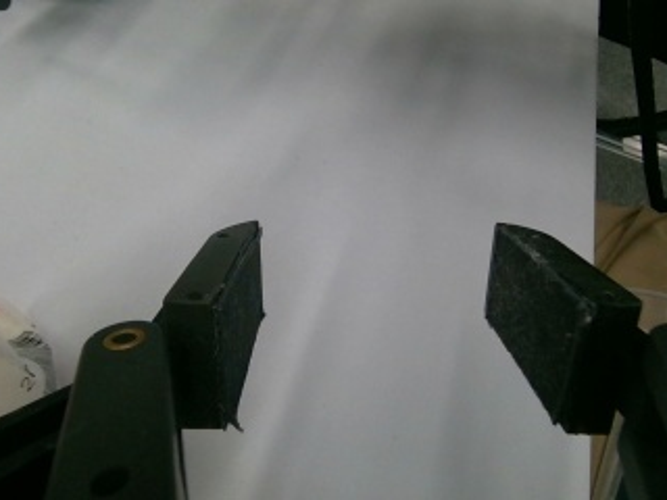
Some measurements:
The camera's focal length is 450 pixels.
From the camera, how far is pixel (363,65)? [cm]
Its depth is about 25.0 cm.
Out of pixel (497,280) and pixel (403,296), which one is the farther away?
The more distant is pixel (403,296).
Not the pixel distance, the real one: how far is pixel (403,296) from pixel (347,211)? [cm]
About 4.6 cm, straight-line.
What depth does the camera see pixel (470,167) at? [cm]
I'd say 23.0 cm.
how far apart pixel (201,463) and pixel (470,167)
[cm]
Around 17.9 cm.
